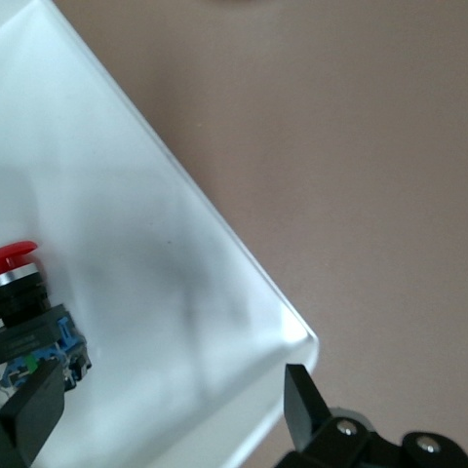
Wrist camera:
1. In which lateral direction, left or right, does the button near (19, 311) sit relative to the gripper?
left
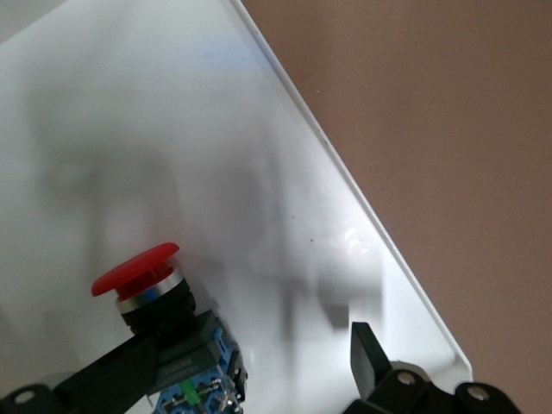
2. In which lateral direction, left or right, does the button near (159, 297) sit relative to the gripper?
left
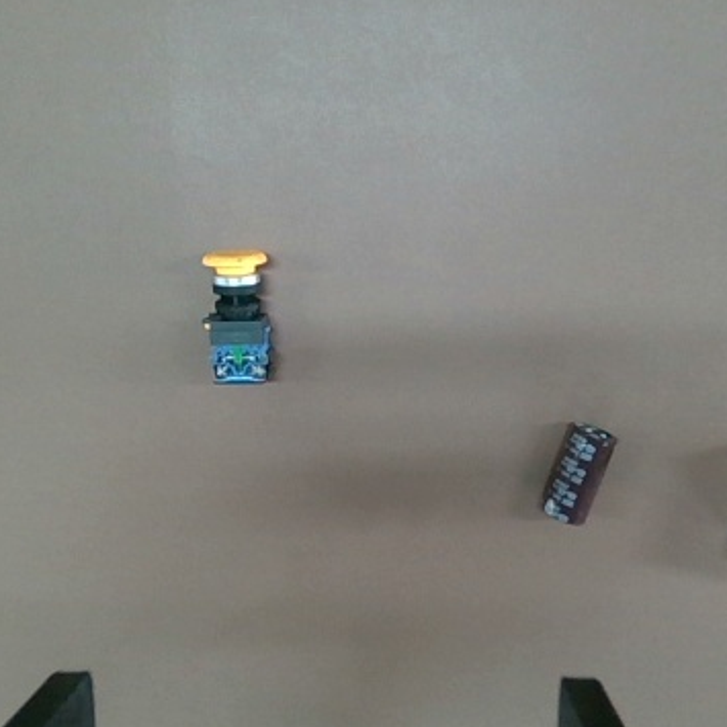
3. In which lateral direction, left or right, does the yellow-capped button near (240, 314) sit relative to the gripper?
left
